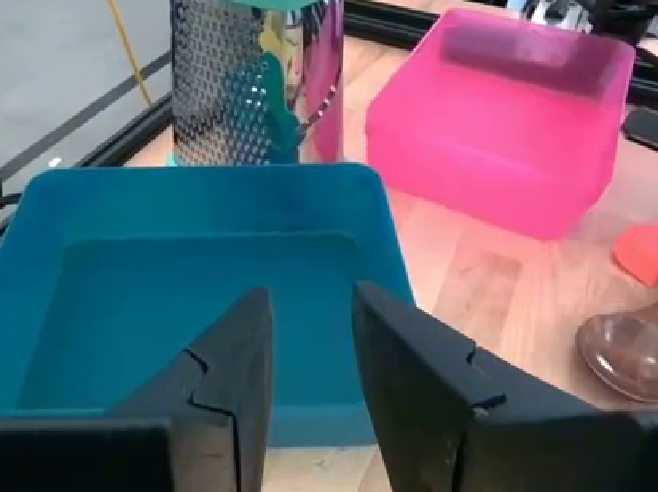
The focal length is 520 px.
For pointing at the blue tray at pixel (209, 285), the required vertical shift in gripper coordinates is down.
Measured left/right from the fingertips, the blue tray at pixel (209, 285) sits 5 cm left.
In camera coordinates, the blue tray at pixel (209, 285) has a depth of 38 cm.
